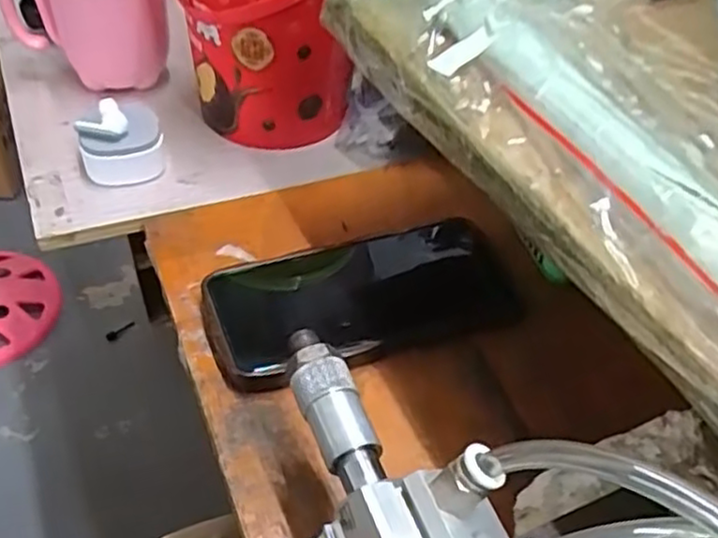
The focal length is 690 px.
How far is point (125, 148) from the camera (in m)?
0.429
